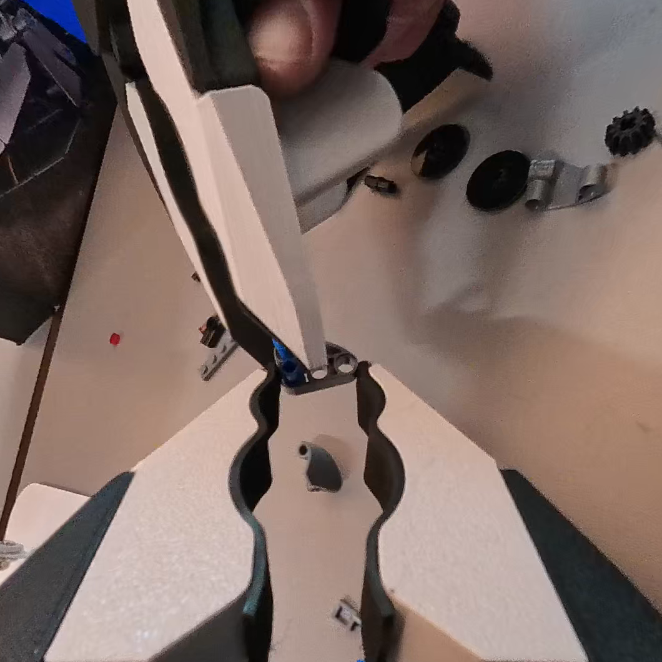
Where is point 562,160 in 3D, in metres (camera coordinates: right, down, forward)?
(0.081, -0.056, 0.193)

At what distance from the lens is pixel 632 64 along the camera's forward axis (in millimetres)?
191

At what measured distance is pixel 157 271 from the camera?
0.345m

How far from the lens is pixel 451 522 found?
0.079 m

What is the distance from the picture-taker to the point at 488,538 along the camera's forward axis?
0.075m

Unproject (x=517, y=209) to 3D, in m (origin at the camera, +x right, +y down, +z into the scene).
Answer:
(0.067, -0.041, 0.196)

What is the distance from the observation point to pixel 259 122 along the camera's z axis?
0.390ft

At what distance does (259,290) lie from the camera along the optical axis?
0.129 m

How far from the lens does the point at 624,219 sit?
17.1cm

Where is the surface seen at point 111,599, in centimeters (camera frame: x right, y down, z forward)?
(-3.1, 3.8, 6.4)

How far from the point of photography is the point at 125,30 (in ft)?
0.529

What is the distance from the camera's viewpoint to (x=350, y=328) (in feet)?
0.734
